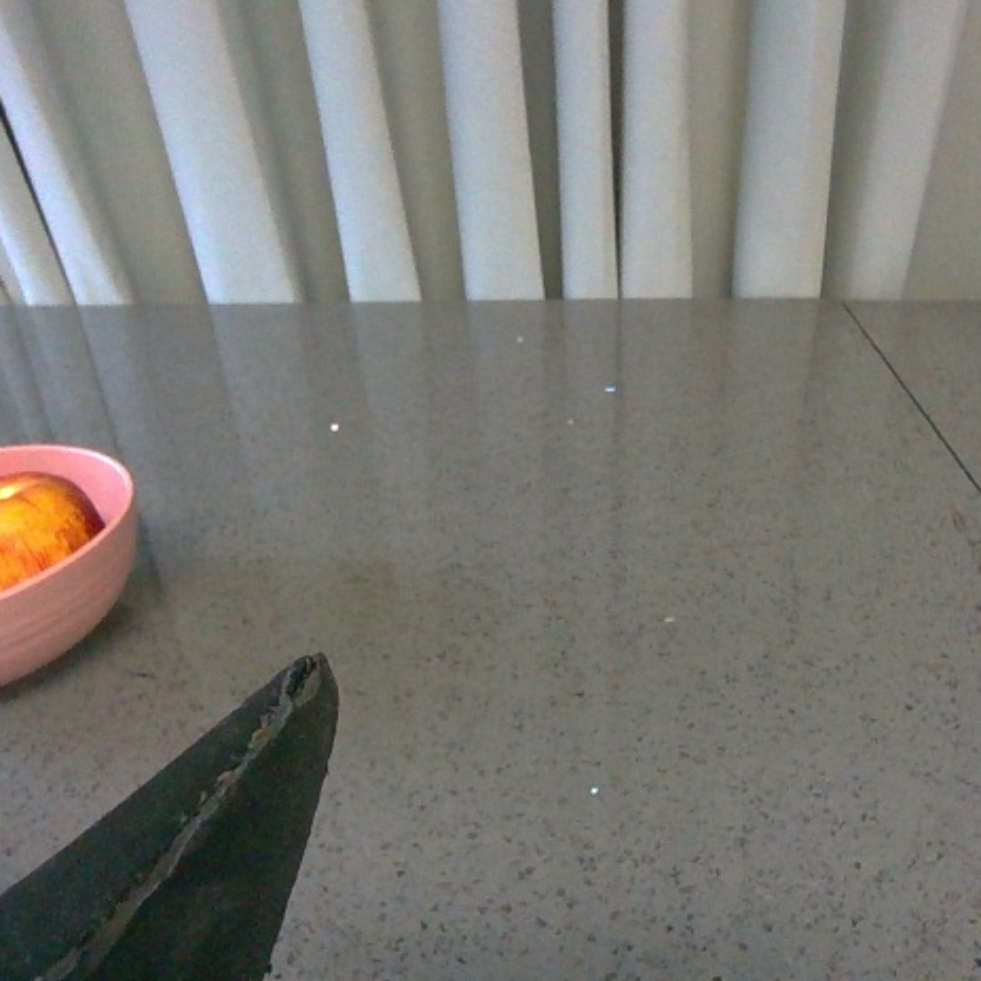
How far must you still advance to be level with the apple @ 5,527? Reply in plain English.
Along the tool axis, the apple @ 5,527 sits beyond the tool tip by 0.188 m.

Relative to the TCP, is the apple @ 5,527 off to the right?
No.

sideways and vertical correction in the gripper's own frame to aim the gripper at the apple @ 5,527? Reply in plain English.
The sideways and vertical offset from the gripper's axis to the apple @ 5,527 is 0.227 m left and 0.102 m down.

